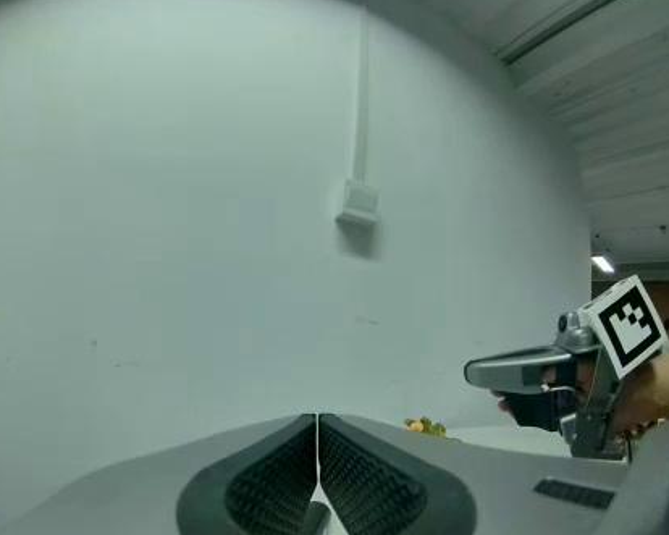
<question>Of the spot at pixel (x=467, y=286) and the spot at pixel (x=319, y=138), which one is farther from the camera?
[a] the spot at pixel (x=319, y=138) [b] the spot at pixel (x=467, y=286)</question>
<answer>b</answer>
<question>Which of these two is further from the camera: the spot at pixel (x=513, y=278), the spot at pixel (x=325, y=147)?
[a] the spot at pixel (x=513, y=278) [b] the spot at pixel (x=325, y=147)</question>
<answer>a</answer>
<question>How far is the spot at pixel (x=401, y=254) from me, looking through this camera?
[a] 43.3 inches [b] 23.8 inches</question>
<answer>b</answer>
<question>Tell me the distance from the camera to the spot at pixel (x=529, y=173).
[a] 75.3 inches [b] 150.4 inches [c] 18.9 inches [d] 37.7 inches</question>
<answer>d</answer>
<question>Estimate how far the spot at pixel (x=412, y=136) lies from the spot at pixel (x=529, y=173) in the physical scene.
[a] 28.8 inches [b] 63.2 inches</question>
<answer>a</answer>
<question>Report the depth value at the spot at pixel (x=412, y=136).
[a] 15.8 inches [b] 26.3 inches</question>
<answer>b</answer>
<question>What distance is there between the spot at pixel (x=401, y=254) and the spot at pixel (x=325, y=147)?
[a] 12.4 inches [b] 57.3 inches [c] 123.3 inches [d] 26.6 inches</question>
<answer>a</answer>
